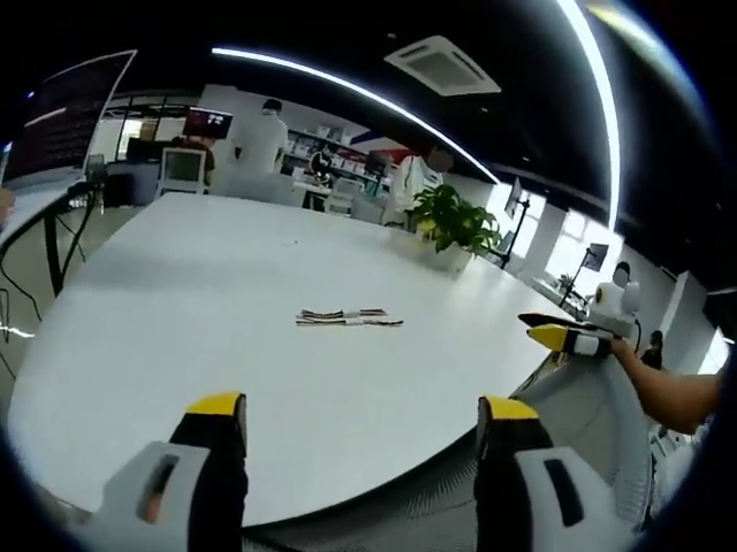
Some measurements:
The 3D distance between the spot at pixel (358, 135) and the large white oval table located at (173, 299) comes to 6.9 m.
From the lens, the potted plant located at (458, 221) is about 0.8 m away.
Between the large white oval table located at (173, 299) and the spot at pixel (328, 468), the one more in the foreground is the spot at pixel (328, 468).
The scene depth at the spot at pixel (387, 137) is 5.5 m.
In this image, the depth of the spot at pixel (386, 182) is roughly 4.8 m.
The scene depth at the spot at pixel (326, 224) is 1.0 m.
As the crow flies, the spot at pixel (251, 155) to the potted plant located at (458, 221) is 2.4 m.
